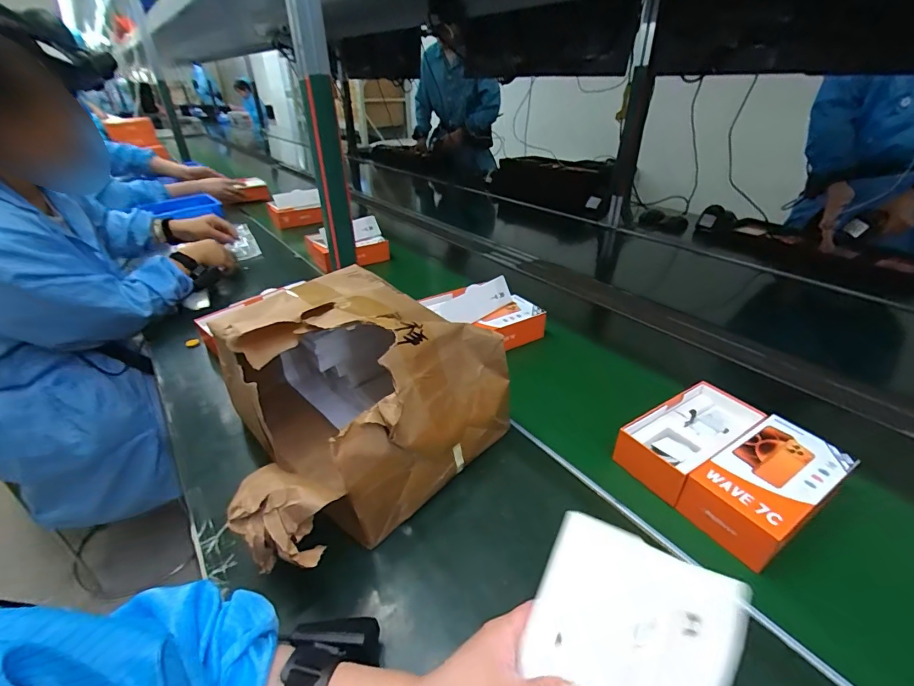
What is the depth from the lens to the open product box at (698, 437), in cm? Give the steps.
Opposite edges: (635, 478), (726, 392)
Actual size parallel to the image plane ~ 16.3 cm
Size in the image = sqrt((726 - 635)**2 + (478 - 392)**2) = 125 px
Focal length ~ 420 px
Distance = focal length * actual size / size in the image = 420 * 16.3 / 125 = 54.8 cm
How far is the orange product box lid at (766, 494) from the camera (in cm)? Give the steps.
Opposite edges: (809, 432), (716, 542)
Actual size parallel to the image plane ~ 16.1 cm
Size in the image = sqrt((809 - 716)**2 + (542 - 432)**2) = 144 px
Distance = focal length * actual size / size in the image = 420 * 16.1 / 144 = 47.0 cm
